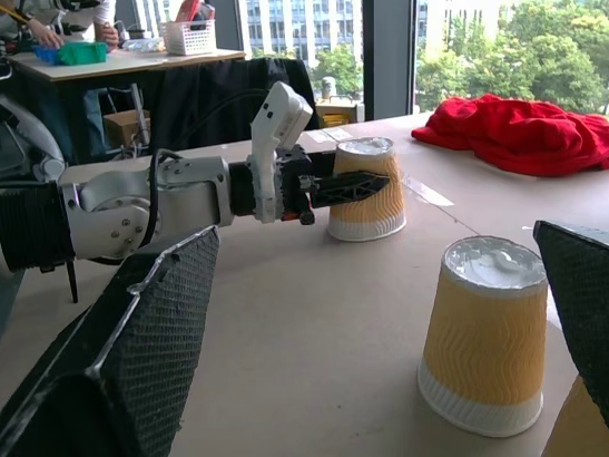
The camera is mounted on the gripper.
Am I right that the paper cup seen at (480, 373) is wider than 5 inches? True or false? false
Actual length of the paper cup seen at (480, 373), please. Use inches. 4.0
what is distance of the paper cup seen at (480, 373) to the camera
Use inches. 8.8
